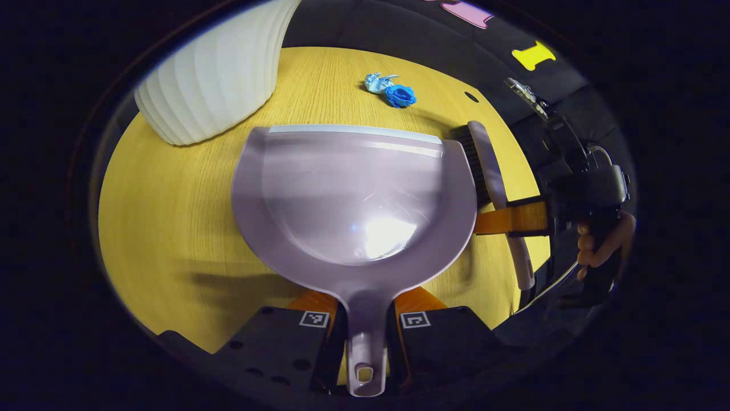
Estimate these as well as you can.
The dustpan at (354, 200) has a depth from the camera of 16 cm.
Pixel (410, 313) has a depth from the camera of 7 cm.
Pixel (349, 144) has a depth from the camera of 16 cm.
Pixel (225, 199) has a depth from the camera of 14 cm.
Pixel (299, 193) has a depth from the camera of 15 cm.
